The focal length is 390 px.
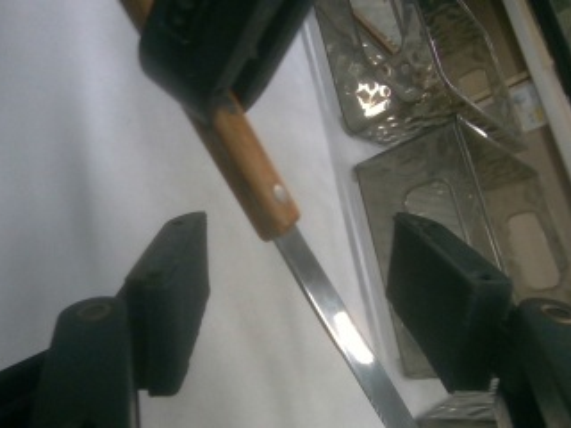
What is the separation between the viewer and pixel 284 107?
9.70 inches

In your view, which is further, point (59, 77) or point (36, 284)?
point (59, 77)

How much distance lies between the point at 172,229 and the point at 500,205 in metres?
0.451

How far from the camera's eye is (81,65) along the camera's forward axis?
14.7 cm

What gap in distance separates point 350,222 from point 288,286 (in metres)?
0.084

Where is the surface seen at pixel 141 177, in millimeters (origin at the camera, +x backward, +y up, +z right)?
(-153, 15, -58)

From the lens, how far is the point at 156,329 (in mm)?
67

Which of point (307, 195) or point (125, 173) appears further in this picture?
point (307, 195)

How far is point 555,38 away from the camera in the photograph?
1092 mm

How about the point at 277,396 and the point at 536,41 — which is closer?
the point at 277,396

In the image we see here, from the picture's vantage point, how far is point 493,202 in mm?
455

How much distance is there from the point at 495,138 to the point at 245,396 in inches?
12.87

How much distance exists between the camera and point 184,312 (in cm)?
7.4

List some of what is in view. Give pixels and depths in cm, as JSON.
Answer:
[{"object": "knife", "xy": [306, 268], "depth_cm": 11.0}]

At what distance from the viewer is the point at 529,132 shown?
1.435 meters

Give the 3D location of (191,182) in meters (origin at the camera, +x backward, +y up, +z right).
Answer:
(-0.172, 0.014, -0.042)

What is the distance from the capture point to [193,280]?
0.272 feet

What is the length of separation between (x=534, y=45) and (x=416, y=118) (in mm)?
1500
